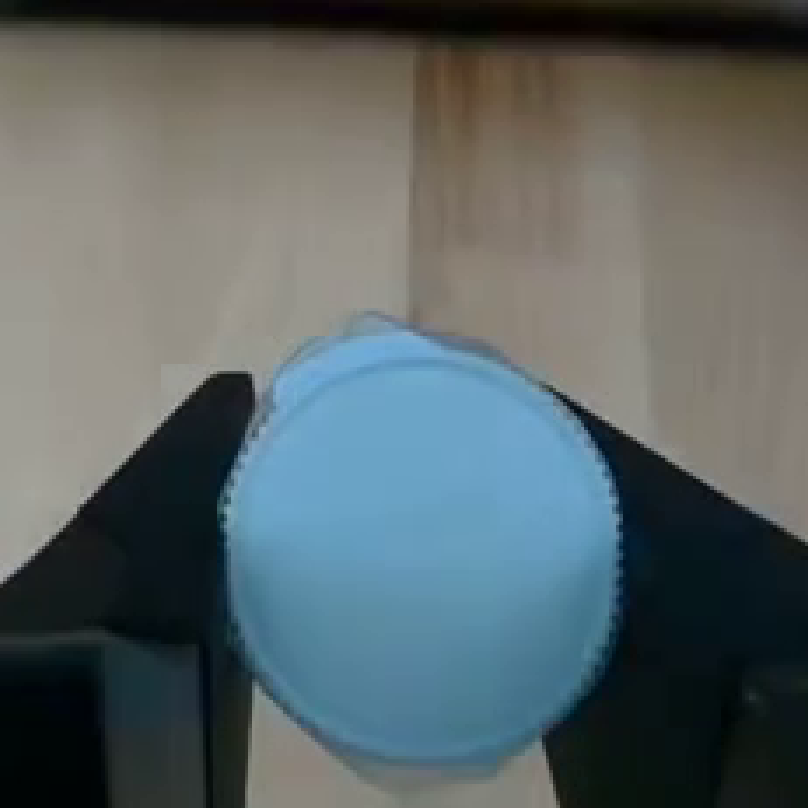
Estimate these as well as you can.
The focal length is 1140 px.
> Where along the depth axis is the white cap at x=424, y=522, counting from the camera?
6.9 centimeters
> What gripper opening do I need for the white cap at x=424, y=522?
2.4 centimeters
